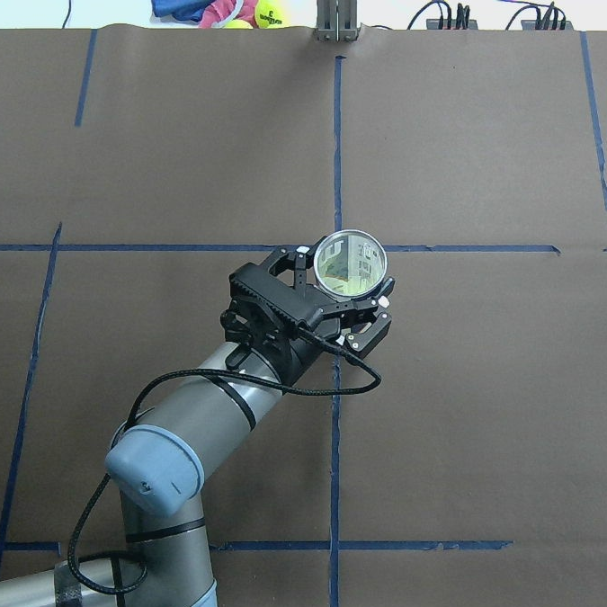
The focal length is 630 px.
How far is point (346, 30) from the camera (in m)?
1.01
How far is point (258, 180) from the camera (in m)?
0.94
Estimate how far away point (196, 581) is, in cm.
58.8
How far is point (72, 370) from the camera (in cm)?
82.8
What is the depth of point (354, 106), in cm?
98.3
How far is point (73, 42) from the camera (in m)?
1.02
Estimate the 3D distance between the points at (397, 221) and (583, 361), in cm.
32.1
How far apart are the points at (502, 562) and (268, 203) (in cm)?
57.9
